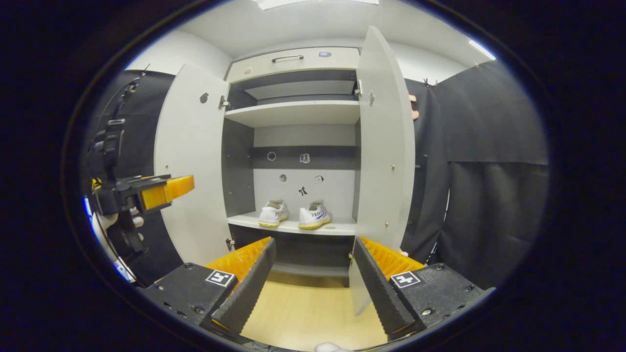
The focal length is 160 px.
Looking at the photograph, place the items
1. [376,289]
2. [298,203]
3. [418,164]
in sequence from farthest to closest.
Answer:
[418,164] > [298,203] > [376,289]

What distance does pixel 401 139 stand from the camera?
17.2 centimetres

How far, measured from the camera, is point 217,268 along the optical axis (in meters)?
0.079

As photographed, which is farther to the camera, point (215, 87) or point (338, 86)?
point (338, 86)

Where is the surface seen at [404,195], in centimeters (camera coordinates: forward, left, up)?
(17.1, -11.2, -2.1)

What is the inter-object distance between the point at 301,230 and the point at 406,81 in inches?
49.53

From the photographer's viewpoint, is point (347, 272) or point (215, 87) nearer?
point (215, 87)

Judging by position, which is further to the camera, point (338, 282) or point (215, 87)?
point (338, 282)

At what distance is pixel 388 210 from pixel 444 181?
981mm

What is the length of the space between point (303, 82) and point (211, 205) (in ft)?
2.030

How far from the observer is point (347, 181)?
0.698 m

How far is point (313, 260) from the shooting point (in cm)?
56.4

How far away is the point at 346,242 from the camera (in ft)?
2.336

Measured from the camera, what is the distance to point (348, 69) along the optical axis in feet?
1.305

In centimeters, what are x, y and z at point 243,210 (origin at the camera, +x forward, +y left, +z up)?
(63.8, 31.5, -15.6)

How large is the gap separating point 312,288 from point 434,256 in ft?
3.550

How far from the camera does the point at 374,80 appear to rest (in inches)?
9.43

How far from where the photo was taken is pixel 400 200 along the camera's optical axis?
177 millimetres

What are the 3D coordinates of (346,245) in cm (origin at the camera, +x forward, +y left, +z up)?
(67.7, -15.5, -35.5)

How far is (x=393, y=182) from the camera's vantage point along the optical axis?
0.660 feet

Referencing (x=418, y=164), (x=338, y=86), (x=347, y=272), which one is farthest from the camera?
(x=418, y=164)

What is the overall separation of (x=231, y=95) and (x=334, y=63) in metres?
0.403

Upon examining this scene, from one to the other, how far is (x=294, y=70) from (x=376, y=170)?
465 mm
